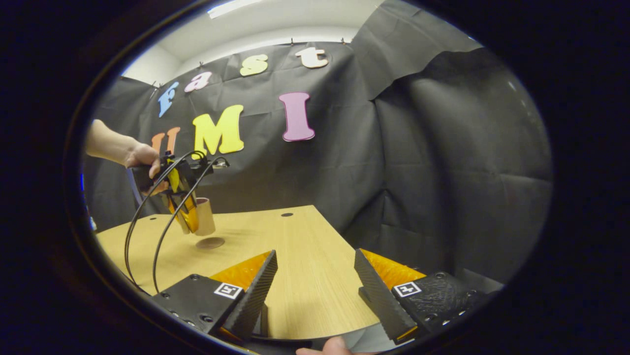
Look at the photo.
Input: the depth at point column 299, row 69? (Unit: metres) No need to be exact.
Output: About 0.77m
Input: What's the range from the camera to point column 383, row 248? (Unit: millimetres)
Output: About 763mm
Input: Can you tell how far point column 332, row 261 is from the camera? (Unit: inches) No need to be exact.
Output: About 11in
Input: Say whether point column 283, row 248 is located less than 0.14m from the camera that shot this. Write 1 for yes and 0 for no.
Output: 0
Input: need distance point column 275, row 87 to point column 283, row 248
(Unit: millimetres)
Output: About 947mm
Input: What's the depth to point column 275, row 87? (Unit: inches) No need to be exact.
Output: About 30in
